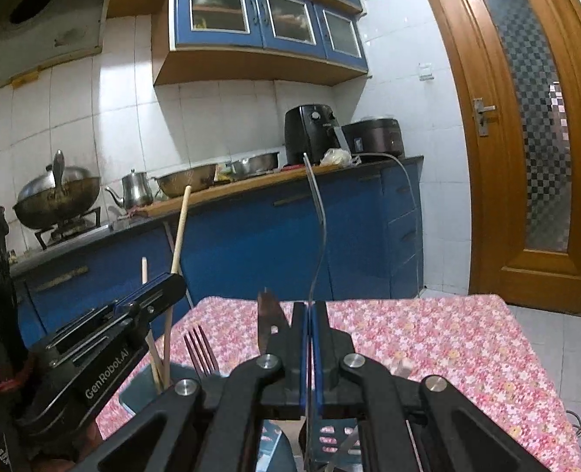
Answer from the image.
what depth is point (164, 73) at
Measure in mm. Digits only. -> 823
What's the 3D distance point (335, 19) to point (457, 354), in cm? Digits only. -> 158.9
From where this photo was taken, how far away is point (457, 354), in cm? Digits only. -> 25.0
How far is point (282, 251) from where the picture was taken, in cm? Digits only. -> 77.5
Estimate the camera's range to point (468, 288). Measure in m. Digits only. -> 1.233
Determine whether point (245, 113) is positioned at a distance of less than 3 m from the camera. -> yes
